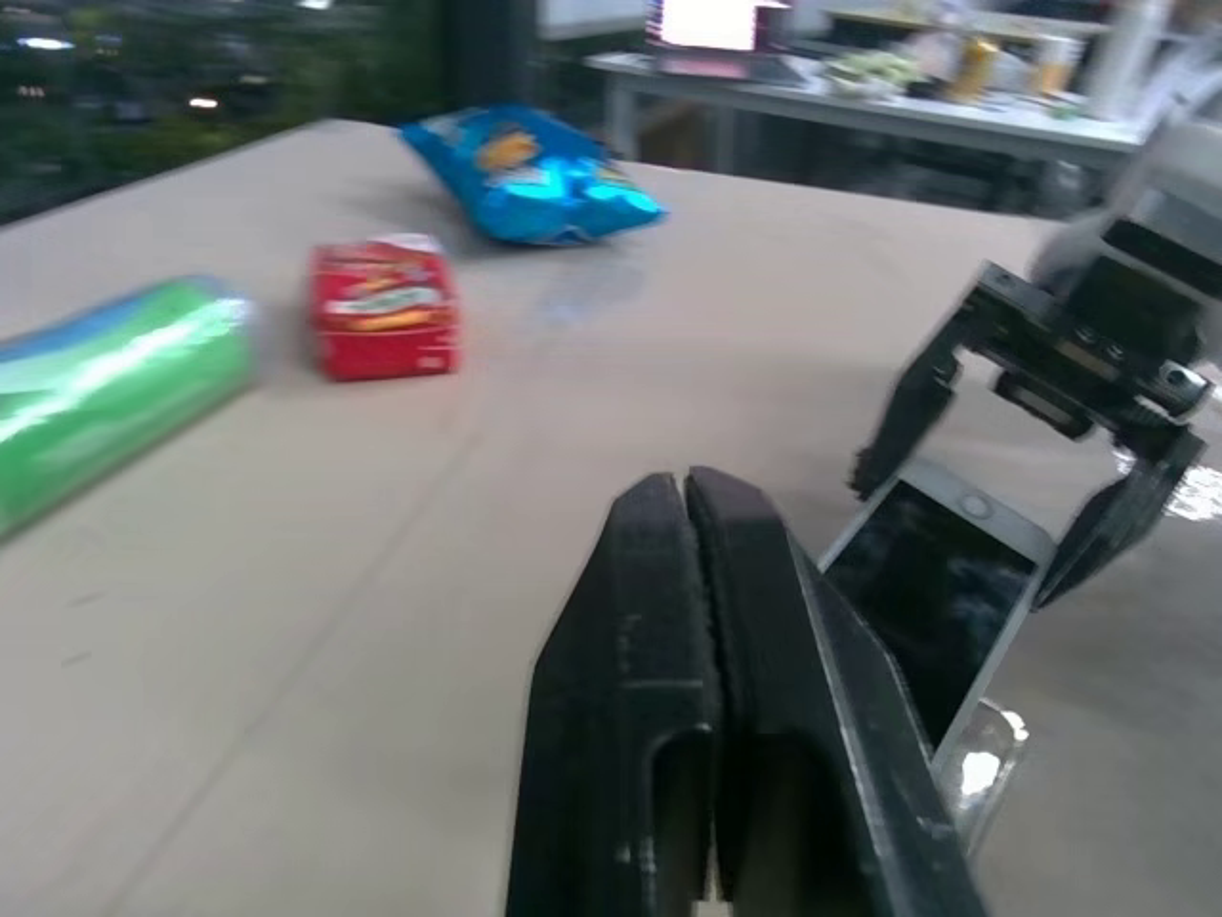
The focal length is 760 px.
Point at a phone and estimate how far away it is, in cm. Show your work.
Pixel: (940, 564)
Endpoints: (829, 550), (1003, 656)
Apparent span = √((1003 - 829)² + (656 - 550)²) = 204 px
Real span ≈ 5.4 cm
Depth = focal length × real span / apparent span = 760 × 5.4 / 204 = 20.1 cm
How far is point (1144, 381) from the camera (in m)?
0.224
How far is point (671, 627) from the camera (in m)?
0.064
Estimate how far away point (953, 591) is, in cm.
21.6
